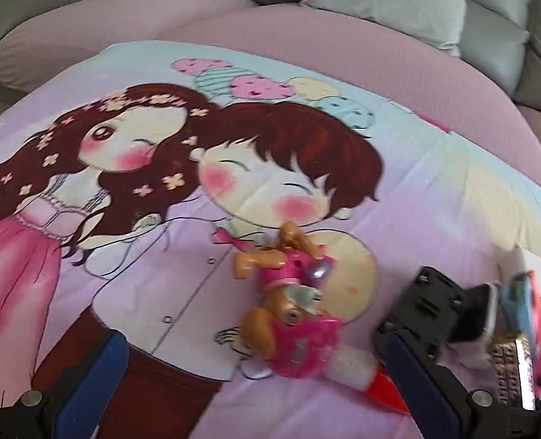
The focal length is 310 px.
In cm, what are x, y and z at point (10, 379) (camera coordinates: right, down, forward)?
(-13.3, 7.9, 10.1)

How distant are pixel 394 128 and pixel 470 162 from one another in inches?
3.59

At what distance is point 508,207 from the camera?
239mm

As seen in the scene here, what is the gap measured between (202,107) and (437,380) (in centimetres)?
25.4

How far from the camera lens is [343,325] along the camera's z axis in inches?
6.09

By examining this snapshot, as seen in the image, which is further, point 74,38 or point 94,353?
point 74,38

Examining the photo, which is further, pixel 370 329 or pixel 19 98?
pixel 19 98

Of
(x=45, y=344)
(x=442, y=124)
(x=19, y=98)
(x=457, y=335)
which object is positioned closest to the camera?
(x=45, y=344)

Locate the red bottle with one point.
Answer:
(388, 390)

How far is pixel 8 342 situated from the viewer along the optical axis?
0.11m

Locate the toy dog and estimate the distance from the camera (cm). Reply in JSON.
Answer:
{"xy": [291, 327], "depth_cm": 11.6}

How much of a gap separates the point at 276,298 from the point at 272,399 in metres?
0.05

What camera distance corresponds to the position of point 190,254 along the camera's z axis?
0.558ft

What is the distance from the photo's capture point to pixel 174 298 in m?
0.15

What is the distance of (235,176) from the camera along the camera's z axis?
208 millimetres

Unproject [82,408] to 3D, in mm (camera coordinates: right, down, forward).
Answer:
(-52, 52, 62)

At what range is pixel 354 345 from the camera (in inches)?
5.80

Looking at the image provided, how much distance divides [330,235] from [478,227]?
13.5 cm

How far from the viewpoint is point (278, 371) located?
4.68 inches
